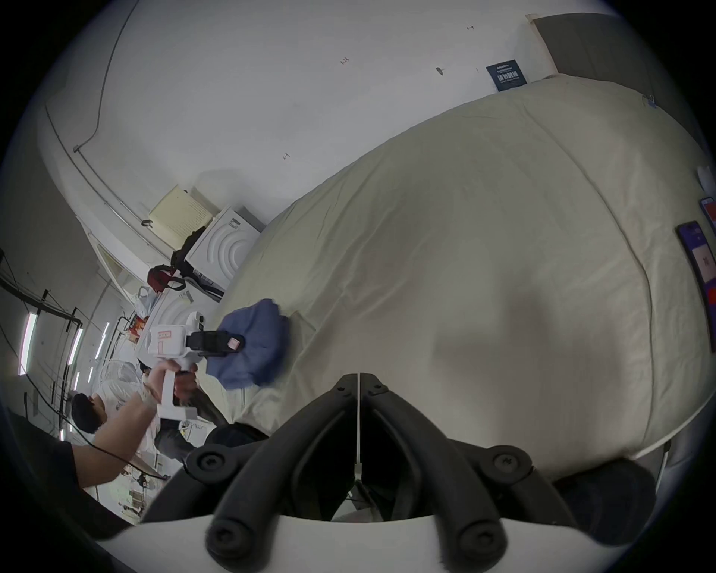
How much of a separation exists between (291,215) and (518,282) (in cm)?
107.0

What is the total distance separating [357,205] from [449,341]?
43.8 centimetres

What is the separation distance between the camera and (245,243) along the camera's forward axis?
1.401m

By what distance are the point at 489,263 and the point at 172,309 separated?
1.406 metres

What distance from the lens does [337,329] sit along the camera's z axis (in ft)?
1.054

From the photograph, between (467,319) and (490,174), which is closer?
(467,319)

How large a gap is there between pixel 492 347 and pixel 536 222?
17.0cm

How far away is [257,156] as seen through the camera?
112.0 cm

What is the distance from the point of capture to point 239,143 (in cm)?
103.6

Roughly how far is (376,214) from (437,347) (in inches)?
12.78

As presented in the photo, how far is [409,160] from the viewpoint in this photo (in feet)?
1.712

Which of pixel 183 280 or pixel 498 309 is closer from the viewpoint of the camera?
pixel 498 309

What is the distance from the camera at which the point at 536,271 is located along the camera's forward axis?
0.580 feet

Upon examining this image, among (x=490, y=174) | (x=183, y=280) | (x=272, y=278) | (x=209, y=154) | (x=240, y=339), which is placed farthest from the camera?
(x=209, y=154)

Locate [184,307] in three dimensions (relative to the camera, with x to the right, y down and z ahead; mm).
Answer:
(-1021, 122, 965)

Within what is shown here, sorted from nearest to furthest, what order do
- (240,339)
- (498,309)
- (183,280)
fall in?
(498,309) → (240,339) → (183,280)

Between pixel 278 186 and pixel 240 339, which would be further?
pixel 278 186

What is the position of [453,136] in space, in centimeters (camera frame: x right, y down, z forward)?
(26.6, -41.8, 45.4)

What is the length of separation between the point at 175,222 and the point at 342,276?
164.7 centimetres

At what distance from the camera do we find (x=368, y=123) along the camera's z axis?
88.6 centimetres

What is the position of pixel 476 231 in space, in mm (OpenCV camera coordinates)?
(161, -75, 254)

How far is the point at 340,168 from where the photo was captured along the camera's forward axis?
3.720 ft

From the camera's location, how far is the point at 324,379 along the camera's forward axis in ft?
0.932
